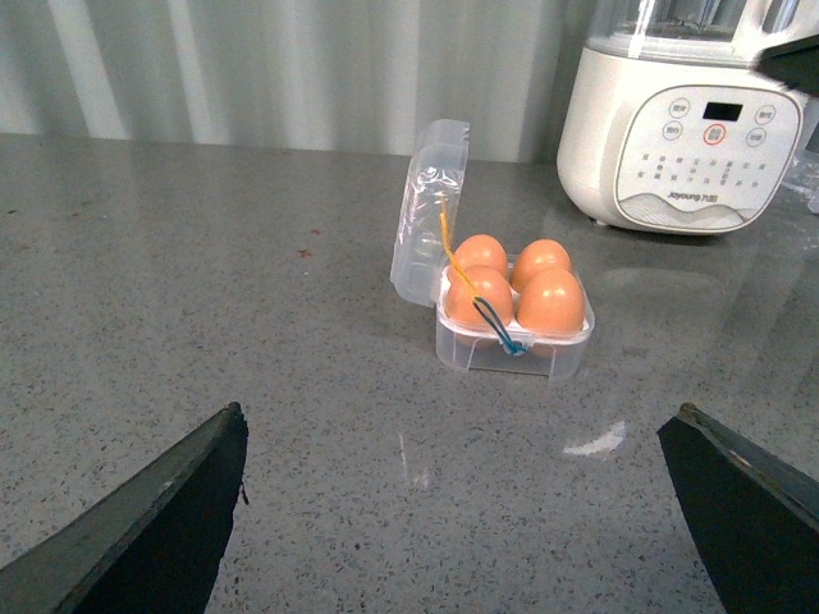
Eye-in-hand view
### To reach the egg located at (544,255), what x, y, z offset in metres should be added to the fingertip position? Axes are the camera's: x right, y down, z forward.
[0.084, -0.062, 0.246]

